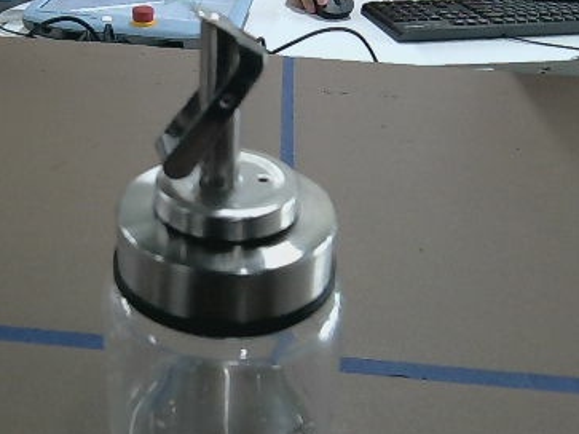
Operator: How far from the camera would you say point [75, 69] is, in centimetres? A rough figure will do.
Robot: 63 centimetres
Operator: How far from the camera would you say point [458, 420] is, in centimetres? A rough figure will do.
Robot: 35 centimetres
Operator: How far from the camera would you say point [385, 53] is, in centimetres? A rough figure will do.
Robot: 102 centimetres
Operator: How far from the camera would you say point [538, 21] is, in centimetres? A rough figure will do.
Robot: 113 centimetres
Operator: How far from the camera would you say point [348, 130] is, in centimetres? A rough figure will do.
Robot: 58 centimetres
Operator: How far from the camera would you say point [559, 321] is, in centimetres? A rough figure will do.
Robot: 41 centimetres
